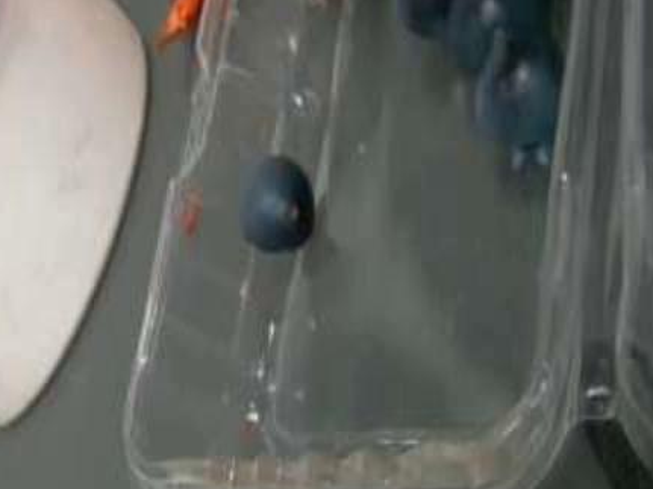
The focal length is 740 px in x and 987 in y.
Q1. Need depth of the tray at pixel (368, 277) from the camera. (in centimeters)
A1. It's roughly 20.7cm from the lens.

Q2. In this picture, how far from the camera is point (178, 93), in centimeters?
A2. Looks like 34.4cm.

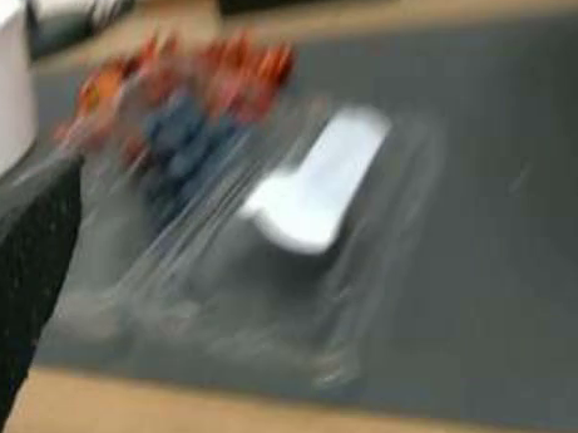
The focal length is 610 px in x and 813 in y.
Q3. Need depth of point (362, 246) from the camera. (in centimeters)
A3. It's roughly 31.8cm from the lens.

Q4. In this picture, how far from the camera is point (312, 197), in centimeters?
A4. Looks like 30.5cm.

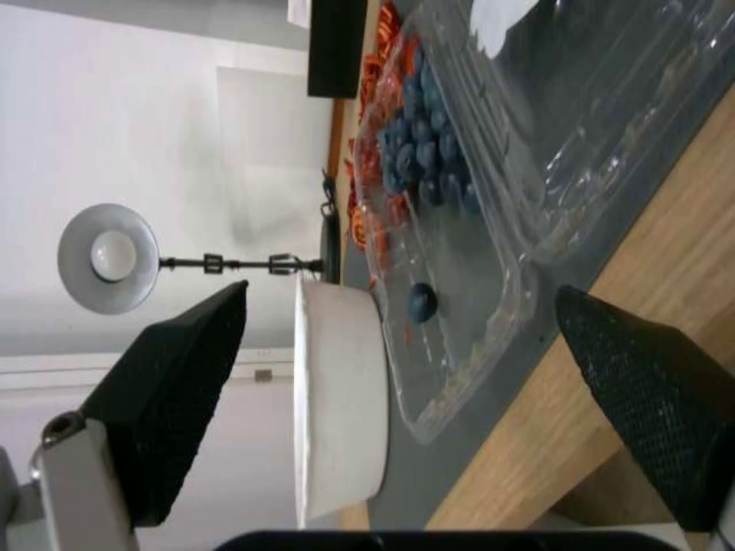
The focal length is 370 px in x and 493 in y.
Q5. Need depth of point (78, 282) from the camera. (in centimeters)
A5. It's roughly 53.5cm from the lens.

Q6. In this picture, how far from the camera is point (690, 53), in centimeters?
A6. Looks like 10.7cm.

